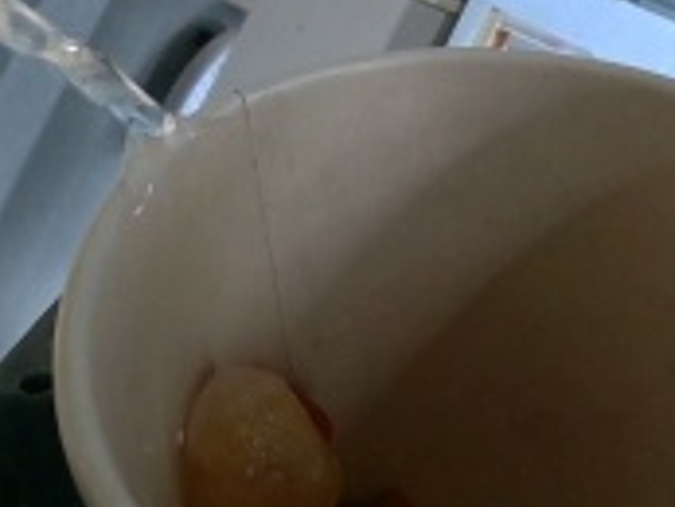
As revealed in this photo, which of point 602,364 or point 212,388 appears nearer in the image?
point 212,388

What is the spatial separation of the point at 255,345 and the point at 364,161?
28mm

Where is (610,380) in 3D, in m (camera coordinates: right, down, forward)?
(0.039, 0.018, 0.119)

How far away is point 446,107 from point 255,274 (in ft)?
0.102

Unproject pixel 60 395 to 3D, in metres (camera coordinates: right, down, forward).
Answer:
(-0.021, 0.011, 0.068)

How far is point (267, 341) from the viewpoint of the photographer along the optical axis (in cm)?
11.4

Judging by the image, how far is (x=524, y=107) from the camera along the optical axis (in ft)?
0.332

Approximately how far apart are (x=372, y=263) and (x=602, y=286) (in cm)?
3.2

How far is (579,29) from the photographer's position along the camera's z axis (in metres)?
1.417

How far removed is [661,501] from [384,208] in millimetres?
55

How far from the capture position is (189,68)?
2.091 m

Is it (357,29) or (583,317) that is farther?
(357,29)

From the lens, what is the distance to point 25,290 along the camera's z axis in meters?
1.934

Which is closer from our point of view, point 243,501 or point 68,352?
point 68,352

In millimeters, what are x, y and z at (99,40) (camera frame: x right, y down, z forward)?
(-478, -431, 1734)

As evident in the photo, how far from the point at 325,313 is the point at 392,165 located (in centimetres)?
2.6

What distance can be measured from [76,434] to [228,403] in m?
0.034

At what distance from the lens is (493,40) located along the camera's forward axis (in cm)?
146.2

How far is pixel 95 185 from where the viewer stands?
2004 millimetres

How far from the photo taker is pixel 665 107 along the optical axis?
0.093m

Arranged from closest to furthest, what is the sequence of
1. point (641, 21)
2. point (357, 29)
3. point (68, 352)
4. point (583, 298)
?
point (68, 352) < point (583, 298) < point (641, 21) < point (357, 29)

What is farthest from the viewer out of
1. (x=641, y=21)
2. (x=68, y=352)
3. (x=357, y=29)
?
(x=357, y=29)

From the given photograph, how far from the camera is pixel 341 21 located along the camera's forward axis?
4.959 feet
